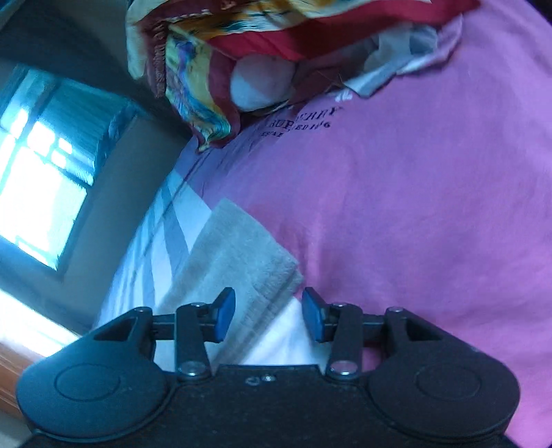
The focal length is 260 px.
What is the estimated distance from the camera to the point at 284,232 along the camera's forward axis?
16.5 cm

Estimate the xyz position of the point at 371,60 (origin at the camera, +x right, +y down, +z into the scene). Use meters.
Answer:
(0.095, -0.169, 0.191)

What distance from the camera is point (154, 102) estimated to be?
157.0 centimetres

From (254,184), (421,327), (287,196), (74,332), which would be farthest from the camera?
(74,332)

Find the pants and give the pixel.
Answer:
[241, 261]

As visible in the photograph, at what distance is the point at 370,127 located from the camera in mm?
149

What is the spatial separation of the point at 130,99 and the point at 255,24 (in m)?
1.797

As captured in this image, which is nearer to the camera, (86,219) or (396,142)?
(396,142)

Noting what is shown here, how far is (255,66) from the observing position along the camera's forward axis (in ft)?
0.822

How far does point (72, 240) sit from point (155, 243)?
175.3 centimetres

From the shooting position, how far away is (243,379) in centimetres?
5.4

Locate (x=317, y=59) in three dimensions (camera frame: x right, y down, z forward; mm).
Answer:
(49, -196, 232)

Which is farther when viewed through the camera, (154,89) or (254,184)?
(154,89)

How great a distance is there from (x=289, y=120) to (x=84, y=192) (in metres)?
2.236

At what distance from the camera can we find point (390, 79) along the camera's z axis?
159 mm

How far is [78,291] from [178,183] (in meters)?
1.815

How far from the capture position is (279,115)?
0.989 feet

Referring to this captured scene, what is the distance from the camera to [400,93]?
0.465 ft
